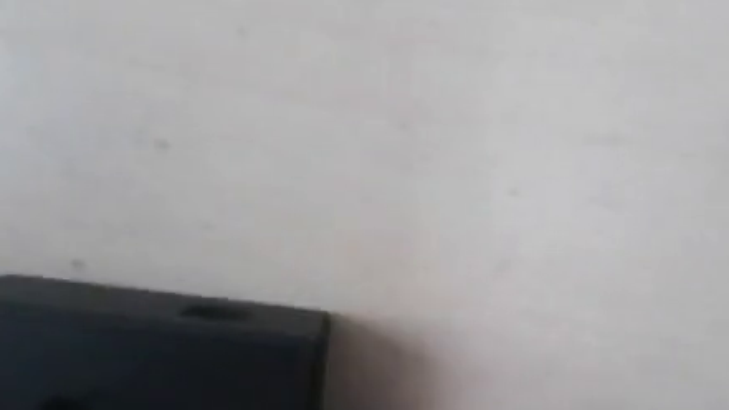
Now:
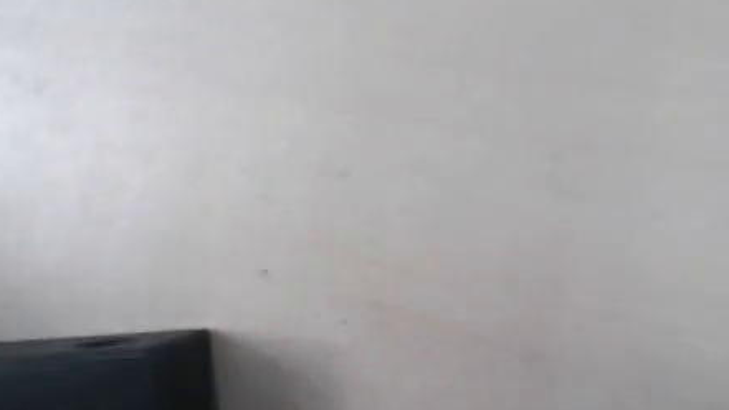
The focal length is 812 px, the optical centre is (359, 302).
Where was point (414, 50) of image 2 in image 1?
[252, 5]
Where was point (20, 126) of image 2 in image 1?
out of view
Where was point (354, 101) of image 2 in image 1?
[184, 63]
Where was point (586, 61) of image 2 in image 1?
[444, 25]
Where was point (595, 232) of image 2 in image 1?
[458, 214]
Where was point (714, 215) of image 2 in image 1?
[580, 196]
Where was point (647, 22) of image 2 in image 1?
out of view
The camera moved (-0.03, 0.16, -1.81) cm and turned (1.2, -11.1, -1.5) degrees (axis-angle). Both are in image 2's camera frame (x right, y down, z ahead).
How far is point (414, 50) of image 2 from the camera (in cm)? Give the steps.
Same point in image 1: (252, 5)
Lens distortion: small
Corrected for the turn = (252, 5) rotated by (-1.2, 11.1, 1.5) degrees = (418, 25)
Parallax in y = 25 - 50 = -25 px
Pixels from centre = 25 - 302 = -277 px
Depth = (focal length * move down - pixels from centre * move ahead) / parallax = (812 * 0.16 - (-277) * (-1.81)) / (-25) = (129.92 - 501.37) / (-25) = -371.45 / (-25) = 14.9 cm
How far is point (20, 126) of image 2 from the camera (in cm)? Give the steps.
Same point in image 1: out of view, so can't triangulate
Depth by eye: about 17.1 cm
